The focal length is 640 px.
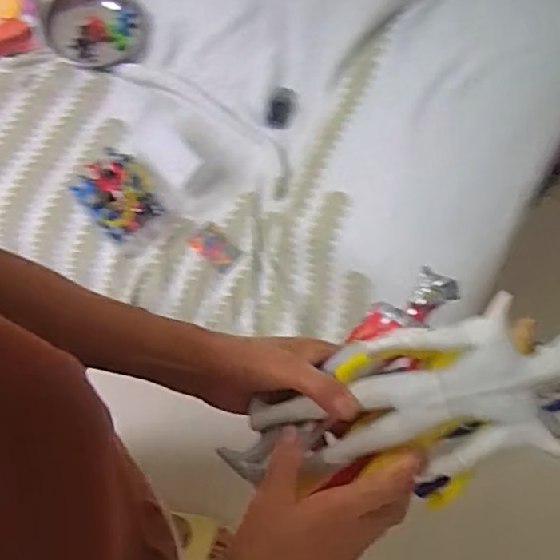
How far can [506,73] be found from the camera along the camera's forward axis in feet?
3.392

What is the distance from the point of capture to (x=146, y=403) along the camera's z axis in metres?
1.364

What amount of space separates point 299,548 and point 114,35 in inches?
42.93

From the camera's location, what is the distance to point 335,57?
117.3 cm

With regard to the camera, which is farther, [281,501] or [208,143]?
[208,143]

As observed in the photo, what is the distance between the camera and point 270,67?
121.4 cm

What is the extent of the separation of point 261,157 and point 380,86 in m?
0.239

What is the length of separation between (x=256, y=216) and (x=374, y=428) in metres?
0.734

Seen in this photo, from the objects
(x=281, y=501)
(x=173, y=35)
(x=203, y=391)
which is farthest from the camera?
(x=173, y=35)

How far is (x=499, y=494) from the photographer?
6.675 ft

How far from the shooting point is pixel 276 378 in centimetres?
44.4

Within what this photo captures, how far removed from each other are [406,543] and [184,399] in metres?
1.205

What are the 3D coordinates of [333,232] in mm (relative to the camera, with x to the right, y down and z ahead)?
(80, -72, 1015)

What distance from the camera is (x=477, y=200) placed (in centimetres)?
96.5

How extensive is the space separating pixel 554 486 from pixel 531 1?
4.686ft

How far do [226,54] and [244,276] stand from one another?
431 millimetres

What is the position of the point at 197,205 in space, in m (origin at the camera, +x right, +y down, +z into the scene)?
(-0.150, -0.131, 1.139)

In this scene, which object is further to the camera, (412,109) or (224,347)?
(412,109)

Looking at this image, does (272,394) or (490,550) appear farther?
(490,550)

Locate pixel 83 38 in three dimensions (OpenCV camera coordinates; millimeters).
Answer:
(-373, -451, 1204)

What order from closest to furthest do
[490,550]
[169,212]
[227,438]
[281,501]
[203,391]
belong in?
[281,501], [203,391], [169,212], [227,438], [490,550]

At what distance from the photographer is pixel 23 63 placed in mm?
1184

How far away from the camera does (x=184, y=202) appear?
112.4 centimetres
